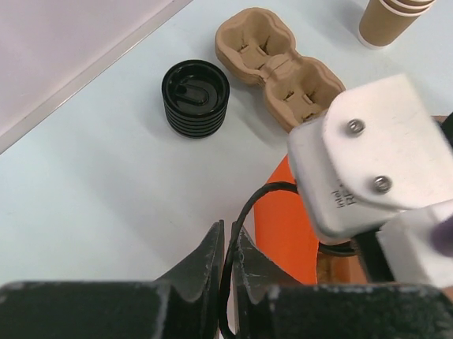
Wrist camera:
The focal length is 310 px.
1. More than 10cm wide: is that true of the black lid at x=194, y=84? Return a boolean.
false
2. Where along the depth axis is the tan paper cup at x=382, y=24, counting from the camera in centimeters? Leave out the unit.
47.2
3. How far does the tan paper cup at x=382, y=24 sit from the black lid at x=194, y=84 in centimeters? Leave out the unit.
30.9
